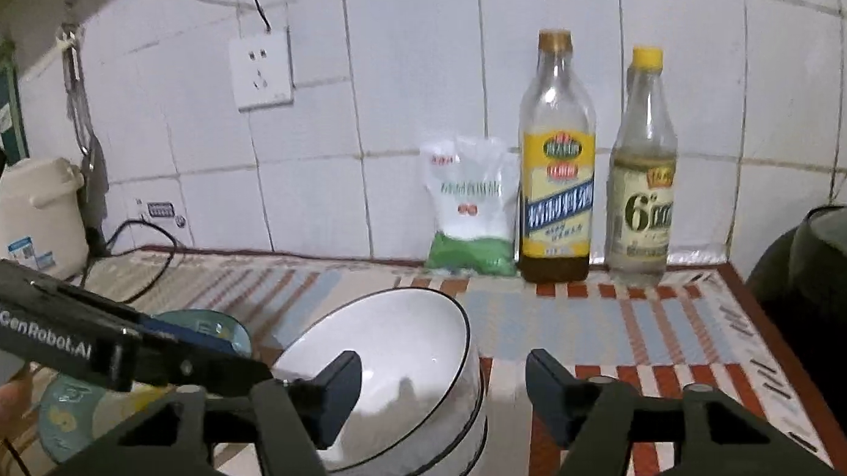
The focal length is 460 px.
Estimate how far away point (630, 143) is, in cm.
42.0
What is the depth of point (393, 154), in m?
0.526
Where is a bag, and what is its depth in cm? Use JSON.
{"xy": [470, 175], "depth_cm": 49.9}
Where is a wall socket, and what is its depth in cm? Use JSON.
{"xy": [259, 58], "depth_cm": 49.7}
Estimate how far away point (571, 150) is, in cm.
42.3
